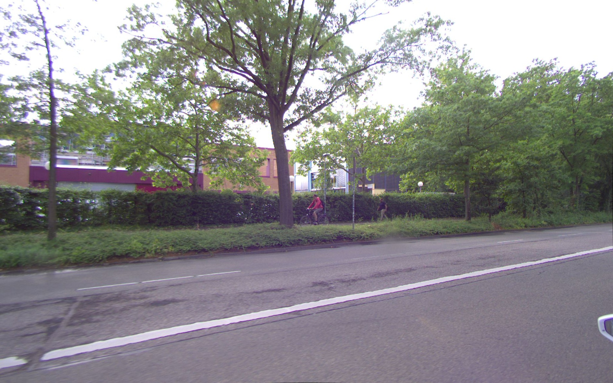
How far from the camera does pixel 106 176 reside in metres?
28.3

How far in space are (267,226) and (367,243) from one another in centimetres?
363

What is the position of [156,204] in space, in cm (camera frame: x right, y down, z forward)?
(-882, 60, 1818)

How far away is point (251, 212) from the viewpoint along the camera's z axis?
64.9 feet

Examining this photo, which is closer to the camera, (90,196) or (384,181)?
(90,196)

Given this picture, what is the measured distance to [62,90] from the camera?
27.9 feet

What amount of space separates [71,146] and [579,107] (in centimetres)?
3353

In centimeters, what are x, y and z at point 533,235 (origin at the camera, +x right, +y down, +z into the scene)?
(914, 163, 1277)

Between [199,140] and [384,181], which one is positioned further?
[384,181]

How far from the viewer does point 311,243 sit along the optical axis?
1133 centimetres

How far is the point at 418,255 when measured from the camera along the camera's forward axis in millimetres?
8004

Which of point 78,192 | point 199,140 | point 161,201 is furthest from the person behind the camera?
point 199,140

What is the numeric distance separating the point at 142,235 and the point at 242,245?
118 inches

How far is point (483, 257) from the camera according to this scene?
25.1 feet

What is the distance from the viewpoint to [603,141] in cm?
2567

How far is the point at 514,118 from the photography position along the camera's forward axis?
16.2 m

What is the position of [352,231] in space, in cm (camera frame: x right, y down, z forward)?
(176, 147, 1267)

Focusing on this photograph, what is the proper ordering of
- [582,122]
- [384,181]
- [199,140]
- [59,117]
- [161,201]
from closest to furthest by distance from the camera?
[59,117] → [161,201] → [199,140] → [582,122] → [384,181]

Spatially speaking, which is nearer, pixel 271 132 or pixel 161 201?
pixel 271 132

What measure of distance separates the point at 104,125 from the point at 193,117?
781 cm

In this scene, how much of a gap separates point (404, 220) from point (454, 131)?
6022mm

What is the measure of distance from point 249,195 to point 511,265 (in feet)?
51.0

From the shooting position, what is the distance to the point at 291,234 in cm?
1123
